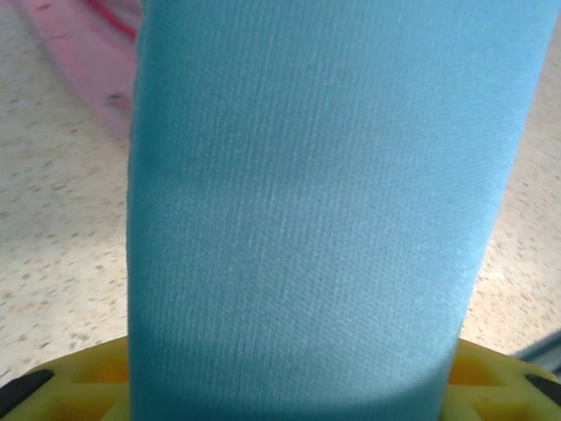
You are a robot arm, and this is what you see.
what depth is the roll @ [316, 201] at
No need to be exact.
roughly 5 centimetres
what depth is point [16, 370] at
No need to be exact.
roughly 20 centimetres
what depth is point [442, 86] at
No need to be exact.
roughly 5 centimetres
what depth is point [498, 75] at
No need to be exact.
roughly 5 centimetres
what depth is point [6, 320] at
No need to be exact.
roughly 21 centimetres
